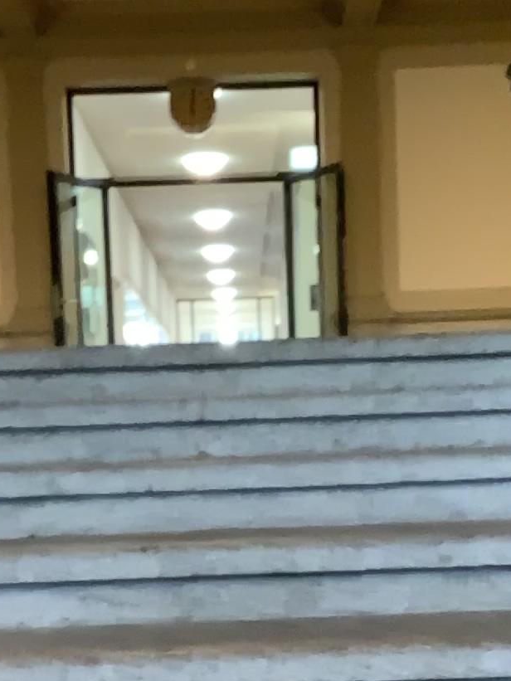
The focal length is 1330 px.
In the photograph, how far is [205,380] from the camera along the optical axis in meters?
3.50

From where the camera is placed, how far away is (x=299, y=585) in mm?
2514

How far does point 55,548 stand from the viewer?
104 inches

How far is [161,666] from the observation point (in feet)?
7.48

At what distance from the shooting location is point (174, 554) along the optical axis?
2.61 m

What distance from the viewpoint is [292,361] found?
3.46 m
